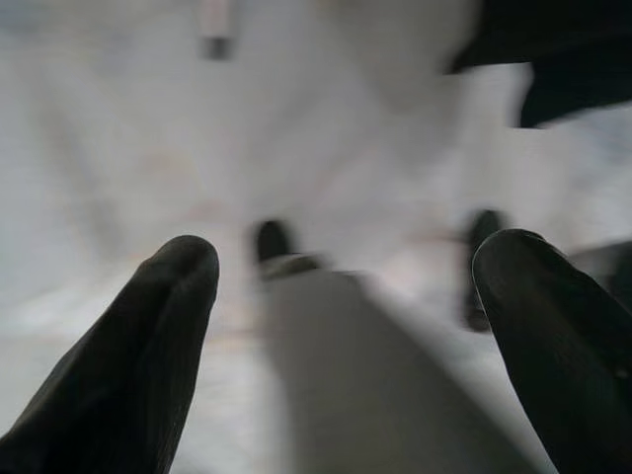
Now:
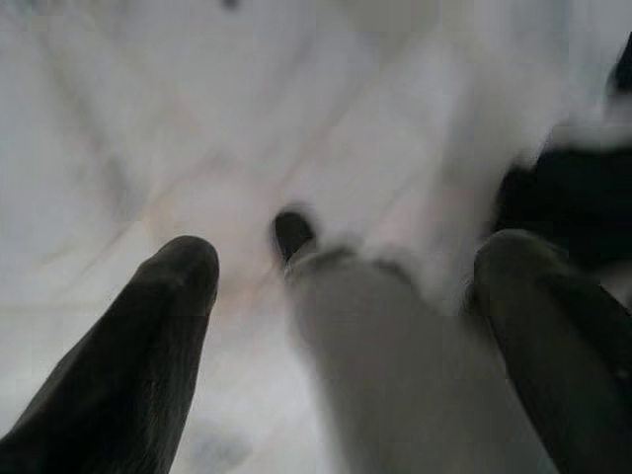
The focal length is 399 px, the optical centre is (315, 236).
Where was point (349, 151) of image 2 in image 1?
[336, 210]
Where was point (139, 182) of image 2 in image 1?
[123, 227]
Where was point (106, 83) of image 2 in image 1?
[92, 125]
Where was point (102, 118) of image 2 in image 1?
[87, 162]
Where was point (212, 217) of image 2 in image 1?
hidden
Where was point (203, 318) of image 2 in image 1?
on the gripper
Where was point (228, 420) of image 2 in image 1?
[199, 453]
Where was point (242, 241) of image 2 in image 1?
[222, 292]
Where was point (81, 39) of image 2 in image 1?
[68, 77]
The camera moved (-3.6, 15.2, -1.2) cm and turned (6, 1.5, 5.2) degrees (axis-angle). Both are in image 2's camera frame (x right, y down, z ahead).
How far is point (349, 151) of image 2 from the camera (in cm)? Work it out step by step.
Same point in image 1: (336, 210)
Lens distortion: small
Without the rotation = (336, 210) rotated by (-6, -1.5, -5.2) degrees = (325, 250)
Shift in y = 250 − 151 = 99 px
Pixels from centre = 250 − 236 = 14 px
Depth = (focal length × move down − pixels from centre × move ahead) / shift = (399 × 15.2 − 14 × (-1.2)) / 99 = (6064.8 − (-16.8)) / 99 = 6081.6 / 99 = 61.4 cm
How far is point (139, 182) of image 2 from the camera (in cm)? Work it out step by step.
Same point in image 1: (123, 227)
Lens distortion: small
Without the rotation = (123, 227) rotated by (-6, -1.5, -5.2) degrees = (111, 287)
Shift in y = 287 − 182 = 105 px
Pixels from centre = 287 − 236 = 51 px
Depth = (focal length × move down − pixels from centre × move ahead) / shift = (399 × 15.2 − 51 × (-1.2)) / 105 = (6064.8 − (-61.2)) / 105 = 6126 / 105 = 58.3 cm
